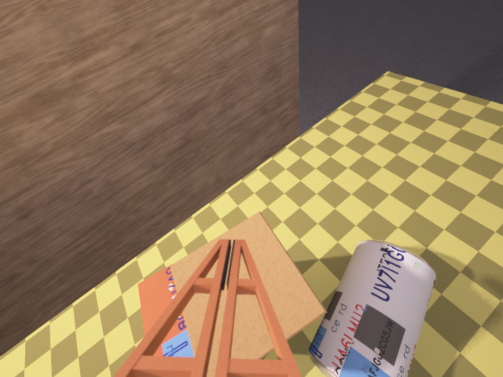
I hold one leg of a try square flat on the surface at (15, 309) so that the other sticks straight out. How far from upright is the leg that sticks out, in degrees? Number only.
90
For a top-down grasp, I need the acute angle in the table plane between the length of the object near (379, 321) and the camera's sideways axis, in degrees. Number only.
54
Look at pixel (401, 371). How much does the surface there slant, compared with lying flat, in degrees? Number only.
45
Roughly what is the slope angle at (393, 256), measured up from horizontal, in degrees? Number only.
12
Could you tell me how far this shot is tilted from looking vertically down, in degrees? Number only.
35
